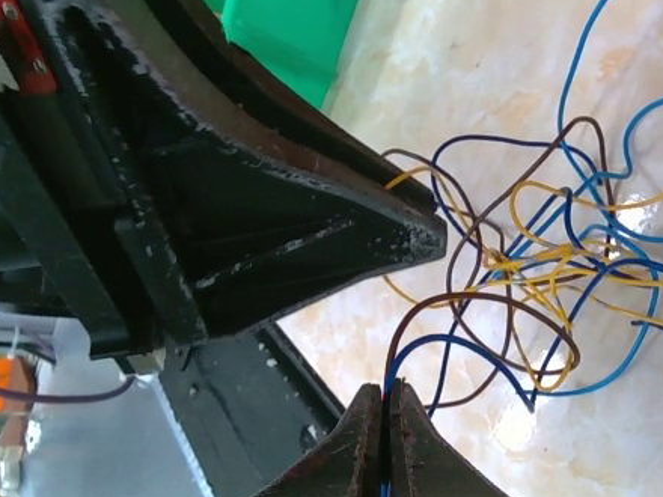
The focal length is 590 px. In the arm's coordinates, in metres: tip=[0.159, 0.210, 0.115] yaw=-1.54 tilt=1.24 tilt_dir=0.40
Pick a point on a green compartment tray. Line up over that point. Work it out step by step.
Green compartment tray: at (285, 2)
Where the gripper would land: (597, 411)
Gap right in the image ≈ -0.144 m
Gap up in the image ≈ 0.231 m
Image right, in the arm's axes = (cos(yaw), sin(yaw)) = (cos(-1.54), sin(-1.54)) = (0.031, -1.000)
Image up, in the arm's axes = (-sin(yaw), cos(yaw)) = (1.000, 0.031)
Move = gap right · image right + gap up · image up = -0.144 · (0.031, -1.000) + 0.231 · (1.000, 0.031) = (0.227, 0.151) m
Target = tip + move = (0.159, 0.210) + (0.227, 0.151) = (0.386, 0.361) m
Length of the move = √(0.227² + 0.151²) = 0.273 m
Lined up before moving (within 0.02 m)? 0.273 ≥ 0.02, so no
